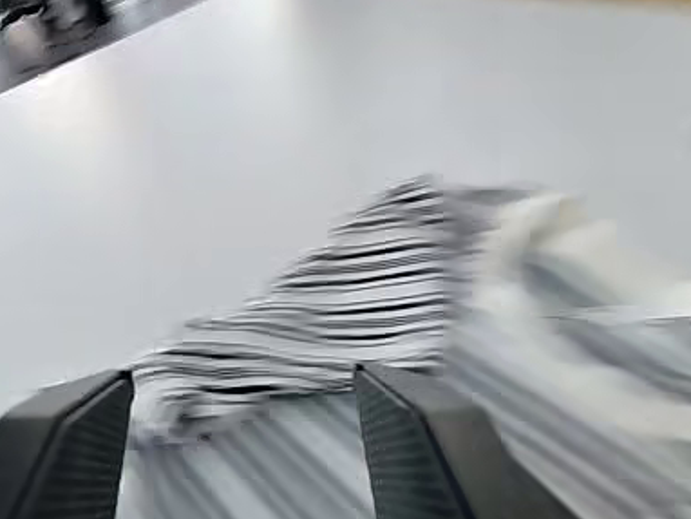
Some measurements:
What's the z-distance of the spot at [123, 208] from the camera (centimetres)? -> 37.6
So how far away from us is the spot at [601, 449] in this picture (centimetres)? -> 19.0
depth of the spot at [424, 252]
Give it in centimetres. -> 27.7
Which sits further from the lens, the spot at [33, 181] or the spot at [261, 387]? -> spot at [33, 181]
